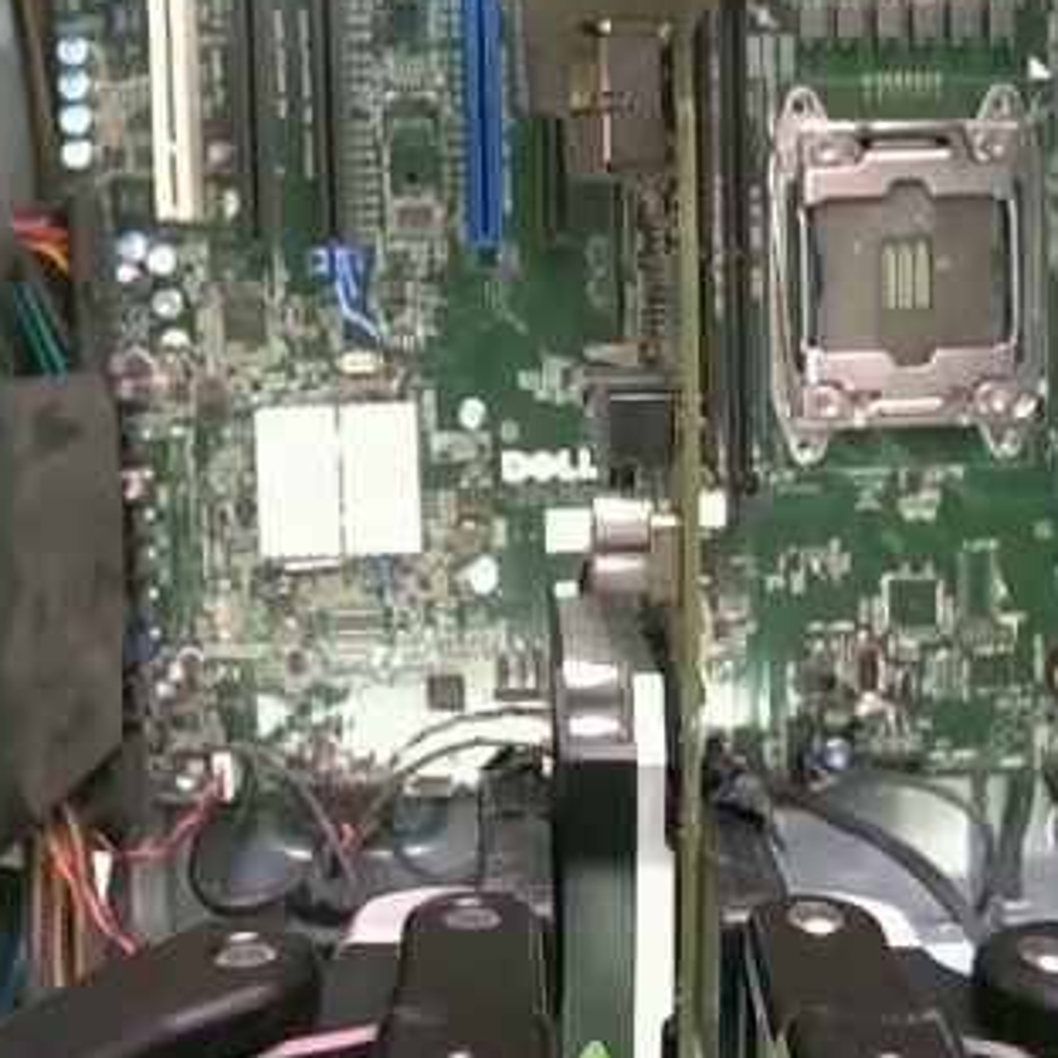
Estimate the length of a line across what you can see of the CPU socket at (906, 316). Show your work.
Actual size: about 8.4 cm
Edge pixels: (903, 121), (908, 427)
Size in pixels = sqrt((908 - 903)^2 + (427 - 121)^2) = 306 px
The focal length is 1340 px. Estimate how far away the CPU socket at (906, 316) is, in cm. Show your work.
Distance = focal length * actual size / size in pixels = 1340 * 8.4 / 306 = 36.8 cm
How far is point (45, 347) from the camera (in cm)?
33.6
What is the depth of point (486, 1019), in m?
0.089
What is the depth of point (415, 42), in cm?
36.3
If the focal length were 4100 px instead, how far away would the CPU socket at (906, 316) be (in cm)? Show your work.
Distance = focal length * actual size / size in pixels = 4100 * 8.4 / 306 = 112.5 cm
